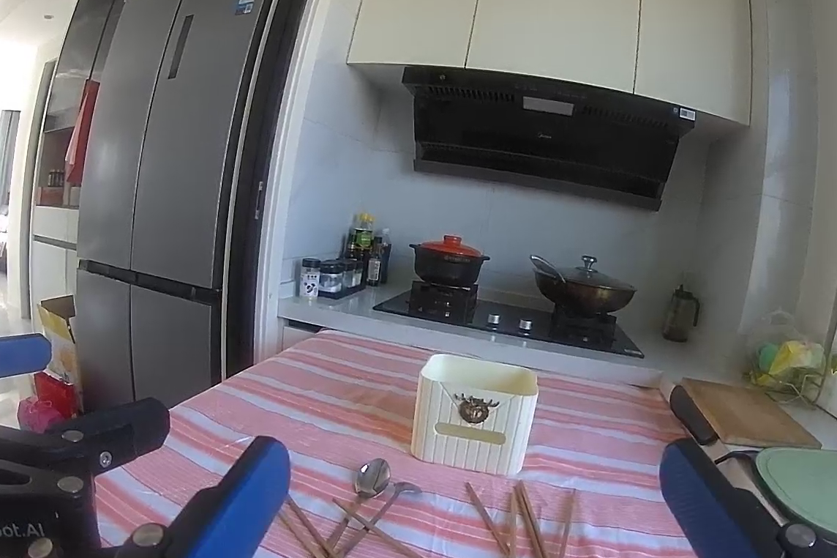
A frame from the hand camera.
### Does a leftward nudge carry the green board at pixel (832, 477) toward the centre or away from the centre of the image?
Toward the centre

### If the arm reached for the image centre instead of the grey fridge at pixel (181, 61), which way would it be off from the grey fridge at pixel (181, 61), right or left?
Right

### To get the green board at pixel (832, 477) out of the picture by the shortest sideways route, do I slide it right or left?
Right

